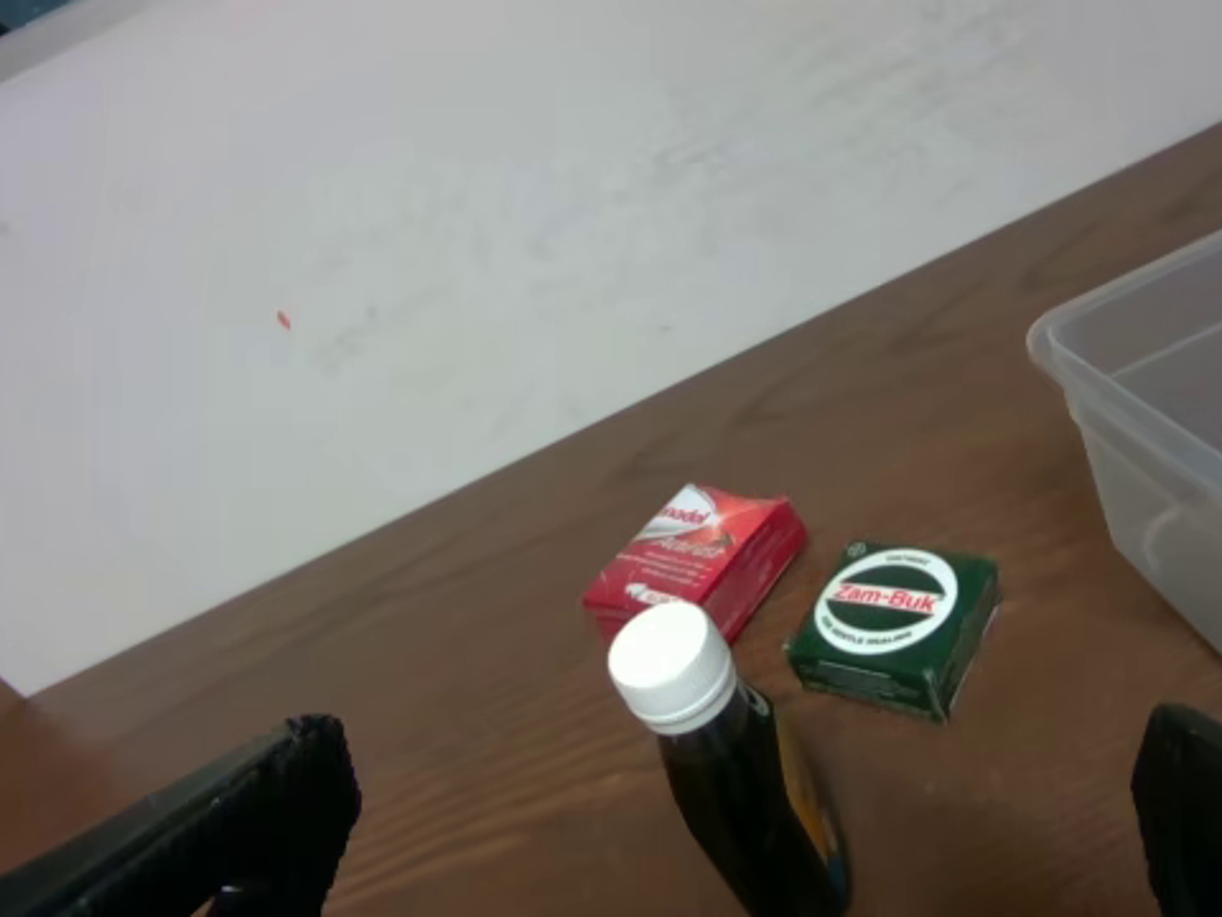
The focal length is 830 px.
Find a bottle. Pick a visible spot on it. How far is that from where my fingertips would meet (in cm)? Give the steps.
Where the fingertips would meet: at (714, 752), depth ≈ 9.5 cm
Bottle: at (759, 824), depth ≈ 22.4 cm
Ahead = object depth - fingertip depth = 22.4 - 9.5 = 12.9 cm
Right of the fingertips ≈ 1.1 cm
Down from the fingertips ≈ 6.5 cm
Total distance = √(ahead² + right² + down²) = √(12.9² + 1.1² + 6.5²) = 14.5 cm
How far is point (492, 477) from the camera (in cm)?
64.8
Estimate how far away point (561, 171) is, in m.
0.568
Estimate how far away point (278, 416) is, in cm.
61.2
